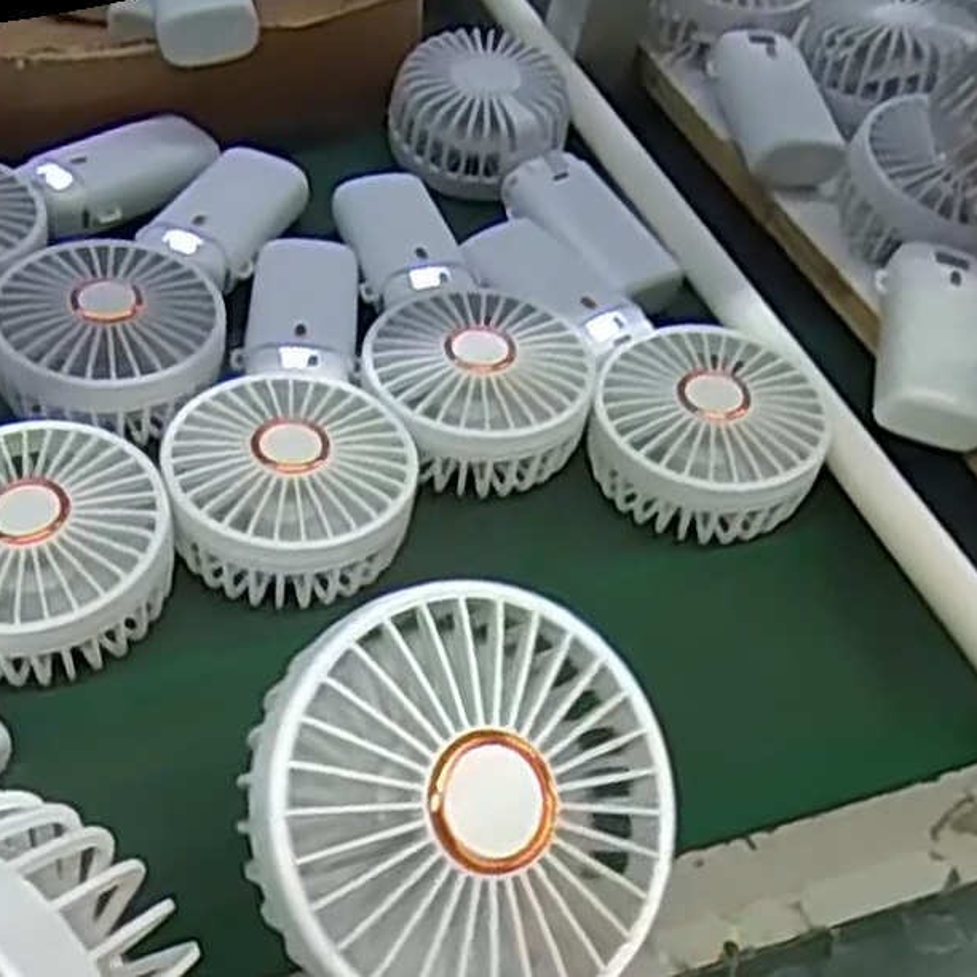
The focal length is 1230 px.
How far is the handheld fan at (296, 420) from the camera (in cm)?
47.4
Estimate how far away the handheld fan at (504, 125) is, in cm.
58.8
